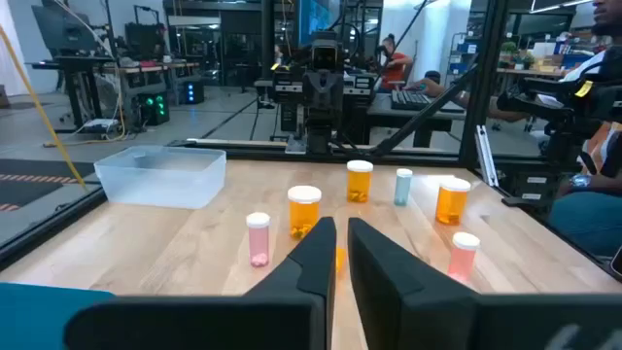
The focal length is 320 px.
> Does the small pink bottle at (x=258, y=220) lie to the right of the gripper in the frame? Answer yes or no.
No
> The white cap at (x=305, y=194) stays still: does the gripper need to go right to line up with it? Answer yes or no.
No
